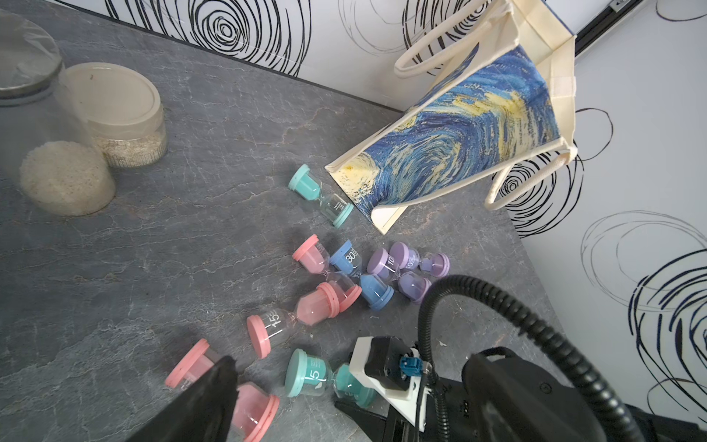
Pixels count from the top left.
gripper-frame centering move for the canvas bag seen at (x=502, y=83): 0.163 m to the right and 0.094 m up
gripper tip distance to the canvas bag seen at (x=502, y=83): 0.303 m
